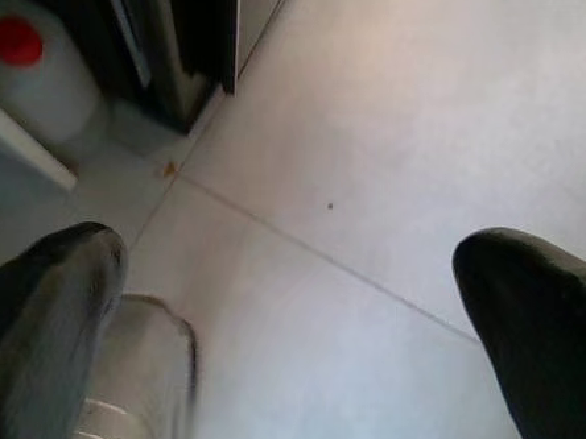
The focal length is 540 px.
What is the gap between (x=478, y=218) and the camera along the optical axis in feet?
2.372

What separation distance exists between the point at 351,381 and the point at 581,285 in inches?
24.22

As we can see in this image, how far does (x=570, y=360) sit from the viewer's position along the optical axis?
7.5 centimetres

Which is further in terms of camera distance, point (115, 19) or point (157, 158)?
point (157, 158)

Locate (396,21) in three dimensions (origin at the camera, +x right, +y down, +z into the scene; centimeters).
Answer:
(14.8, -28.5, 77.3)

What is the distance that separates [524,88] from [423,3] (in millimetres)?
190

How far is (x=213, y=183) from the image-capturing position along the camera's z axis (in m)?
0.681

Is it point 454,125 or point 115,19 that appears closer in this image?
point 115,19

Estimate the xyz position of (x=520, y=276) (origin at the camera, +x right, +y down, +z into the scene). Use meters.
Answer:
(0.035, 0.009, 0.086)

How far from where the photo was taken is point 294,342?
2.149ft

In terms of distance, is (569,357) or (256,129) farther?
(256,129)

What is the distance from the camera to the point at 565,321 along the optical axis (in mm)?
75

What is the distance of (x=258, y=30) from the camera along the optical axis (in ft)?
2.189

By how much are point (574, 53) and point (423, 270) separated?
1.338 feet

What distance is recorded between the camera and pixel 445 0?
0.791m

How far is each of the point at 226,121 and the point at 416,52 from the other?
292mm

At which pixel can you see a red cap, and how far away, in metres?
(19,44), 0.434 metres

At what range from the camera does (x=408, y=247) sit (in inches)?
27.47
